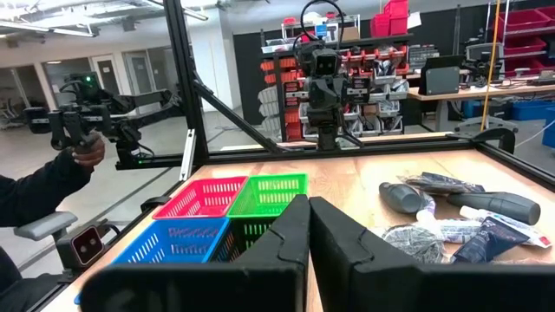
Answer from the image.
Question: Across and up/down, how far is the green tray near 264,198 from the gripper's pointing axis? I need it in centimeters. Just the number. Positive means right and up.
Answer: -3.9, -20.2

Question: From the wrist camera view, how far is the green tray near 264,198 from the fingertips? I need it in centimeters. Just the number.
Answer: 42.3

